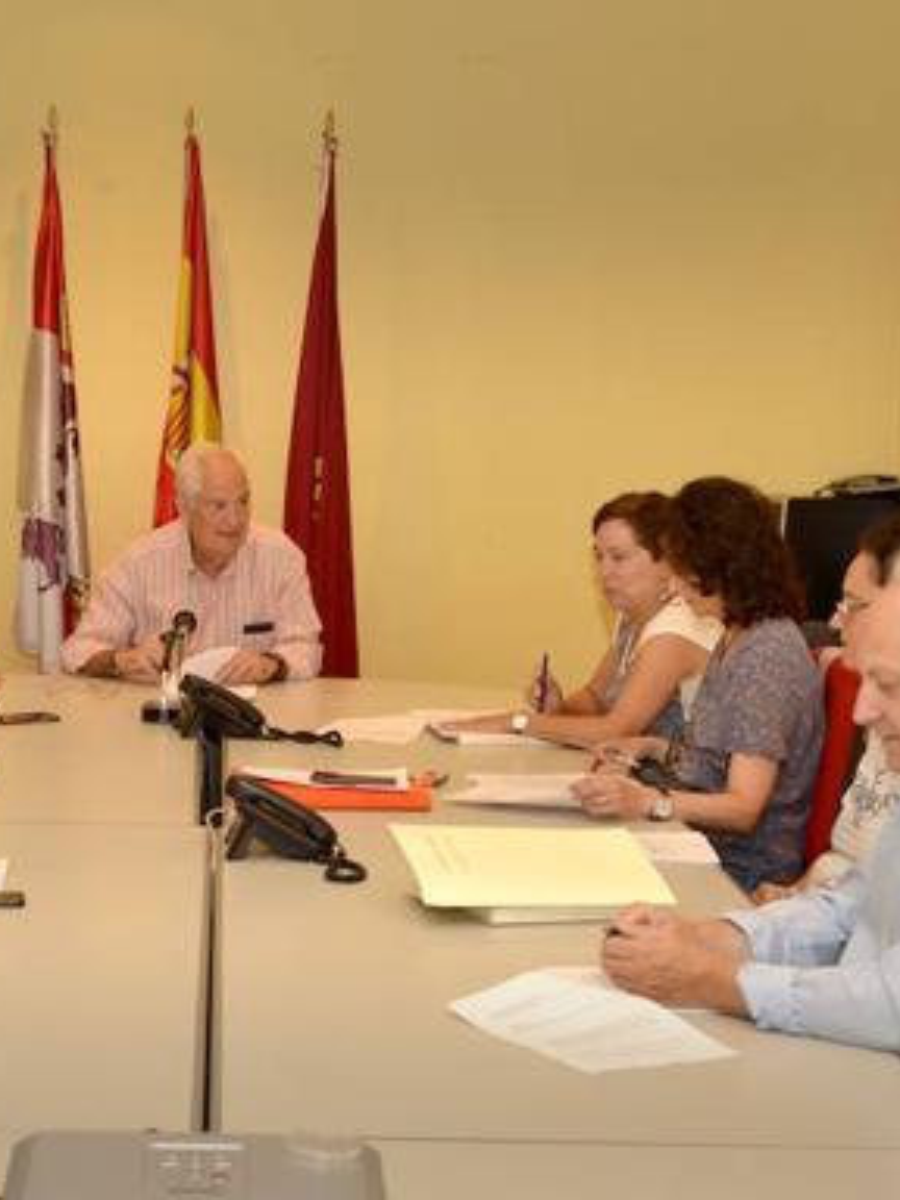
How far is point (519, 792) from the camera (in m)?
3.88
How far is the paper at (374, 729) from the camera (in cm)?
468.4
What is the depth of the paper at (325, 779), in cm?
404.1
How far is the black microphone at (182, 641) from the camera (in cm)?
506.6
